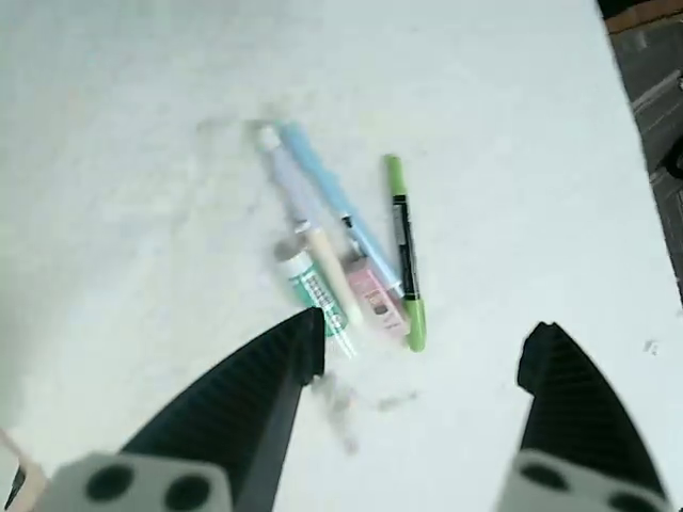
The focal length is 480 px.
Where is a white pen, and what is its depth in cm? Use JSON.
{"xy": [283, 165], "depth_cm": 30.9}
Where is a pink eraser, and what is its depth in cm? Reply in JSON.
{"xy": [368, 288], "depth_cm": 33.3}
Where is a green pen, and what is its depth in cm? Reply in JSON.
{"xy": [413, 304], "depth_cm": 35.0}
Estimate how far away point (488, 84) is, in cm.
37.6
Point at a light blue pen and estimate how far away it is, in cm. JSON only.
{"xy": [292, 136], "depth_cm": 31.1}
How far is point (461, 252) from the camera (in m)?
0.375
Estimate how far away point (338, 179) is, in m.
0.326
